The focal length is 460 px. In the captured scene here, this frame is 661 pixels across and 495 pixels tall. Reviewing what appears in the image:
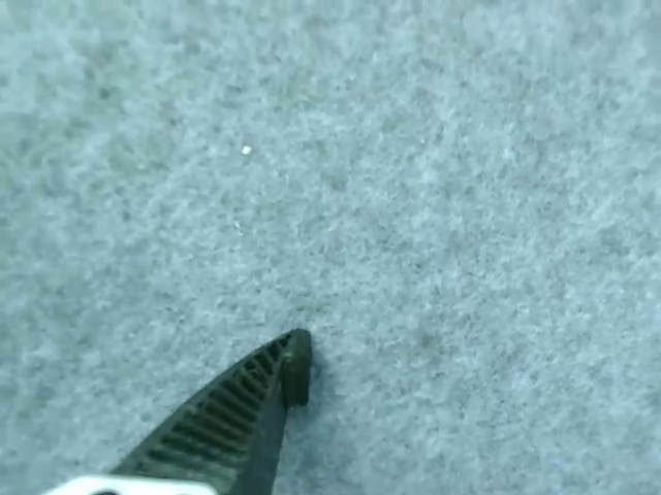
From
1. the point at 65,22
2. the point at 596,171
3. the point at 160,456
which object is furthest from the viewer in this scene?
the point at 596,171

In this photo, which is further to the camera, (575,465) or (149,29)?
(575,465)

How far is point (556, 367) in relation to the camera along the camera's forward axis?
5.03 inches

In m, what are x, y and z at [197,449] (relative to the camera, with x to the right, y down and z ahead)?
(-0.025, 0.035, 0.081)

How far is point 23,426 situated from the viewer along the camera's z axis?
0.110 m

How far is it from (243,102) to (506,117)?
0.065 m

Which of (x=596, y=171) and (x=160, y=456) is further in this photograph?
(x=596, y=171)

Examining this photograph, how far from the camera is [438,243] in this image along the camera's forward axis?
0.118 metres

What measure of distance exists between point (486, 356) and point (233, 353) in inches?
2.59

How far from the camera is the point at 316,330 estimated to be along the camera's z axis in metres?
0.116

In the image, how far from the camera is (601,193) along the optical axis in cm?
12.3

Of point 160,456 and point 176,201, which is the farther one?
point 176,201

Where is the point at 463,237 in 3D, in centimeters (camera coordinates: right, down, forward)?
(3.1, -0.3, 11.9)

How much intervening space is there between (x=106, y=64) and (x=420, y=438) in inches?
4.66

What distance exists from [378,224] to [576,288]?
0.189 ft

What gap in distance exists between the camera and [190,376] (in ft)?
0.373

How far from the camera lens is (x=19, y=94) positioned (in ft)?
0.331

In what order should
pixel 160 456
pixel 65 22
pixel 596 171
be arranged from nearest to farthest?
pixel 160 456 < pixel 65 22 < pixel 596 171

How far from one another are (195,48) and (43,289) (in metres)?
0.064

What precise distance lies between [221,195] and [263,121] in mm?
20

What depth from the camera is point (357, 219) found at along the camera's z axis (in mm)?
114

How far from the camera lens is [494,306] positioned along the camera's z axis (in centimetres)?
12.3

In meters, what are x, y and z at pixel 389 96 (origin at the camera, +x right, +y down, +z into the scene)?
(0.011, -0.036, 0.112)
